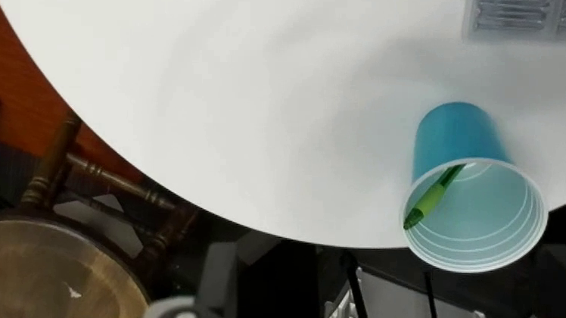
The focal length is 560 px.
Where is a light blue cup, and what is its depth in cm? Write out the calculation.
Pixel: (484, 225)
Endpoints: (416, 134), (506, 265)
Span in pixels = √((506 − 416)² + (265 − 134)²) = 159 px
Physical span ≈ 11.8 cm
Distance = focal length × physical span / span in pixels = 560 × 11.8 / 159 = 41.6 cm
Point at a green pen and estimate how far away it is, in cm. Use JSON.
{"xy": [434, 194], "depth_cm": 40.1}
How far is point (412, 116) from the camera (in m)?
0.46
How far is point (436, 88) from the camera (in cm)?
44.5
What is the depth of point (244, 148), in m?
0.51
